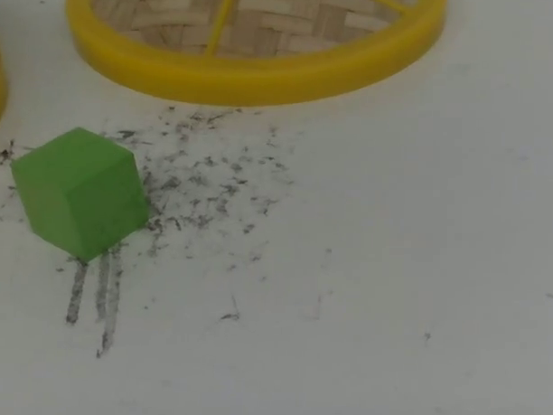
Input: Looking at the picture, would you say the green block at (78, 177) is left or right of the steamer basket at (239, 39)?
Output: Left.
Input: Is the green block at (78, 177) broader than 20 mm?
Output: Yes.
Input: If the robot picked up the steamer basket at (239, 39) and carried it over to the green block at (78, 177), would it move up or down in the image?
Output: Down.
